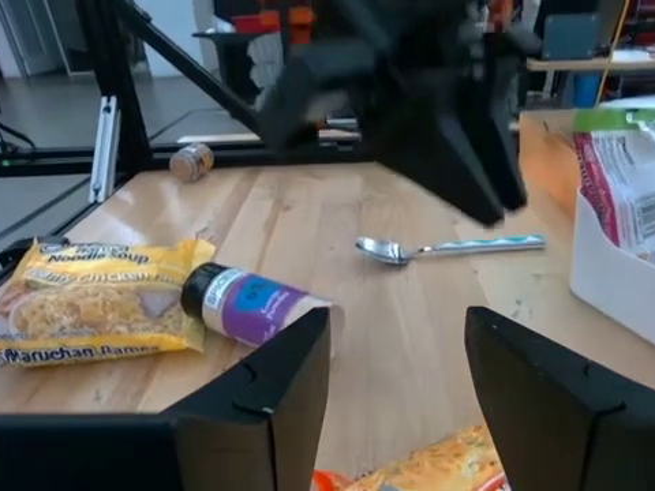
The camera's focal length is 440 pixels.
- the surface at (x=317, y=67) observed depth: 15.8 centimetres
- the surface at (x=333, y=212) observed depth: 49.7 centimetres
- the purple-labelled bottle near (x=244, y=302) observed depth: 28.4 centimetres
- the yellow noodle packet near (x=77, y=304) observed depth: 29.8 centimetres
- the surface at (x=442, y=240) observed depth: 42.4 centimetres
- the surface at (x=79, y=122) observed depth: 370.6 centimetres
